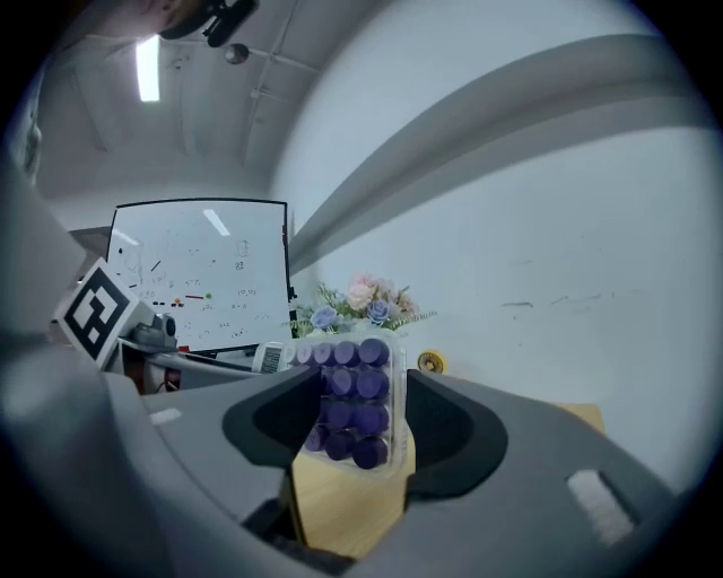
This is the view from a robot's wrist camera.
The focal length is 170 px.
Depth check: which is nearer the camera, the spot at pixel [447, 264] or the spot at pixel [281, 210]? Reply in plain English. The spot at pixel [447, 264] is closer.
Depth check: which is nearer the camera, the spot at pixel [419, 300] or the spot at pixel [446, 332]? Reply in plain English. The spot at pixel [446, 332] is closer.
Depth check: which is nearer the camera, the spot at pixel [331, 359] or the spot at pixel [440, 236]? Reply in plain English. The spot at pixel [331, 359] is closer.
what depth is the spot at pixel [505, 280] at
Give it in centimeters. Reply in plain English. Estimated at 33.8 cm.
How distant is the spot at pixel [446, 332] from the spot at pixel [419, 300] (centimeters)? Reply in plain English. About 13.0 cm, straight-line.
